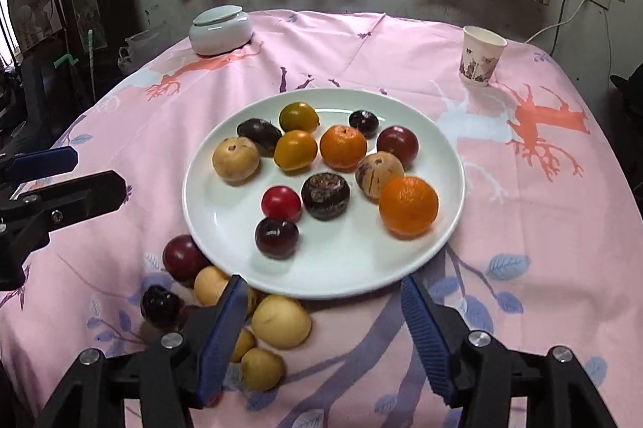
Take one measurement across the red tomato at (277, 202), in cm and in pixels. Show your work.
True size ≈ 3.3 cm
Endpoints: (261, 199), (301, 207)
Apparent size = sqrt((301 - 261)^2 + (207 - 199)^2) = 41 px
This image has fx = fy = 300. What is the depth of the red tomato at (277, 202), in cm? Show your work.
Depth = focal length * true size / apparent size = 300 * 3.3 / 41 = 24.1 cm
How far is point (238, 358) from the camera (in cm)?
17.7
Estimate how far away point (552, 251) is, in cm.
21.5
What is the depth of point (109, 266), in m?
0.238
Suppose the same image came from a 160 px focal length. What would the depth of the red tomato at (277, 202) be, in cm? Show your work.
Depth = focal length * true size / apparent size = 160 * 3.3 / 41 = 12.9 cm
